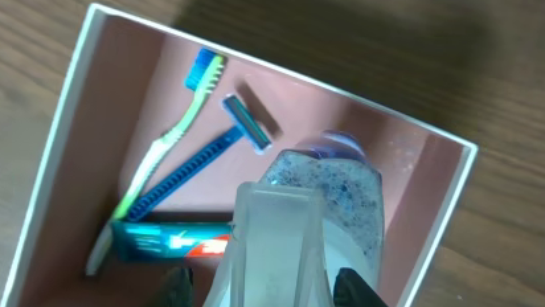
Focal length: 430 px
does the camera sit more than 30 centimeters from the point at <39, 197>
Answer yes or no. No.
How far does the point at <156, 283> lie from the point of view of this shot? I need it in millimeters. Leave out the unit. 310
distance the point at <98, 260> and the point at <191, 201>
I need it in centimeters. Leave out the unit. 8.1
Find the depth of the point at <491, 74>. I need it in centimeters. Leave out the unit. 26.6
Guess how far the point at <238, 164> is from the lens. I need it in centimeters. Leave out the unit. 29.2
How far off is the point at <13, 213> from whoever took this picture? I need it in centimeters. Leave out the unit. 32.5
